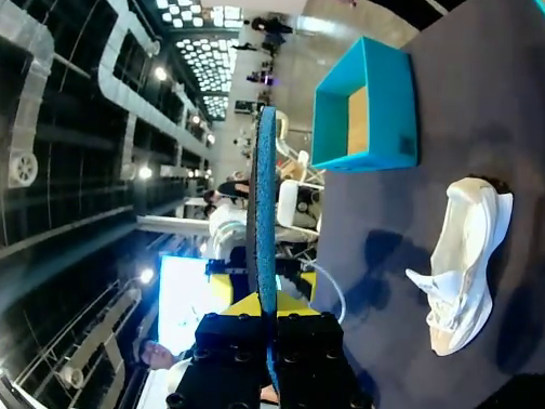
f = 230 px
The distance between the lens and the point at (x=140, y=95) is 5.61 meters.
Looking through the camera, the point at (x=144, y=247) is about 6.68 meters away.
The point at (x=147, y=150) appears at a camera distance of 6.58 meters.
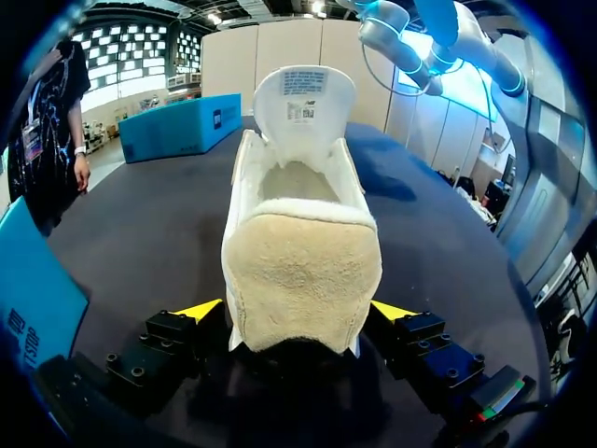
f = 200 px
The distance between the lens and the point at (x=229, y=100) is 0.51 meters.
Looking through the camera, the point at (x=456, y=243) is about 0.23 meters away.
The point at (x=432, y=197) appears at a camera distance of 0.33 meters.
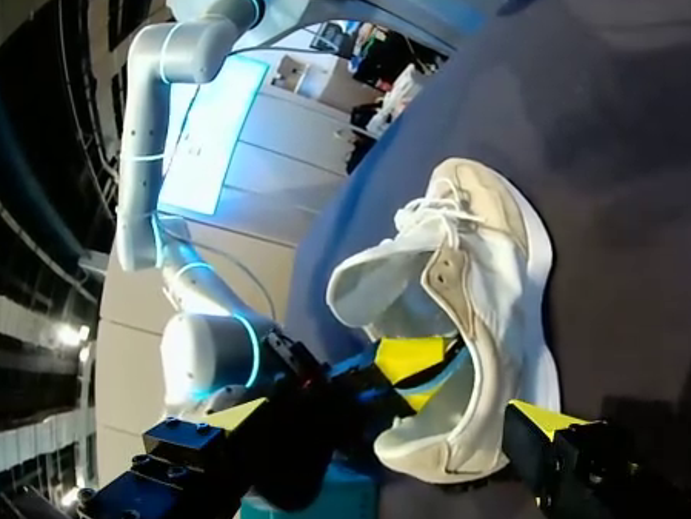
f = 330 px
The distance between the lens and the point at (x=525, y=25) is 0.30 meters.
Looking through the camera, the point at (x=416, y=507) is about 0.27 meters away.
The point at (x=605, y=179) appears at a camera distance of 0.18 meters.
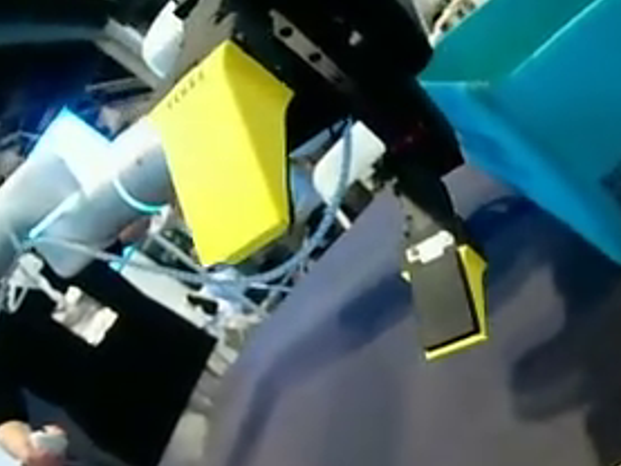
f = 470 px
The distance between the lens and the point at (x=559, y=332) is 0.26 meters.
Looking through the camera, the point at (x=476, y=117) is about 0.30 meters away.
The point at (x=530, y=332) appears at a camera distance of 0.28 meters.
